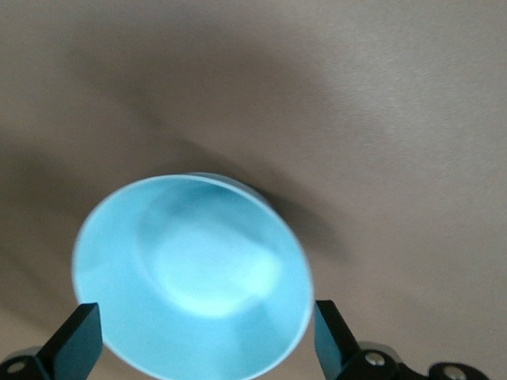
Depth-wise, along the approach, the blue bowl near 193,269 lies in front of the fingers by 5.4 cm.
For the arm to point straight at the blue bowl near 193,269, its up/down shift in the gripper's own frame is 0.1 cm up.
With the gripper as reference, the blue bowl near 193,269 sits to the left.
